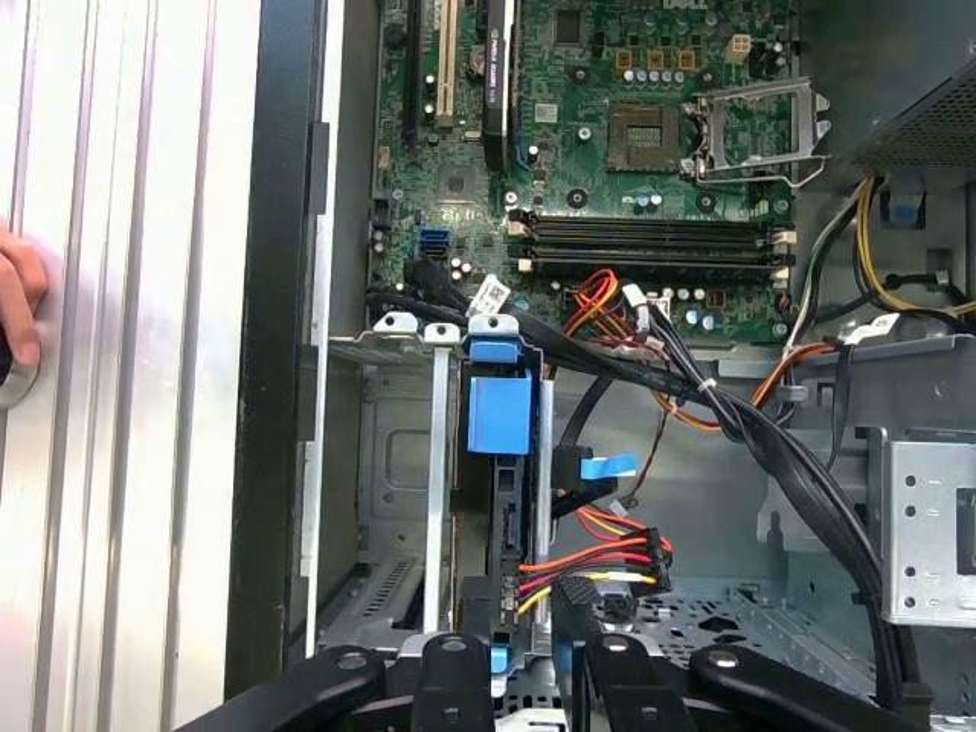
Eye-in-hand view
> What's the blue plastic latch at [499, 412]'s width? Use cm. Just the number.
2.1
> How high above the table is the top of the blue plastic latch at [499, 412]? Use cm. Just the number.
15.7
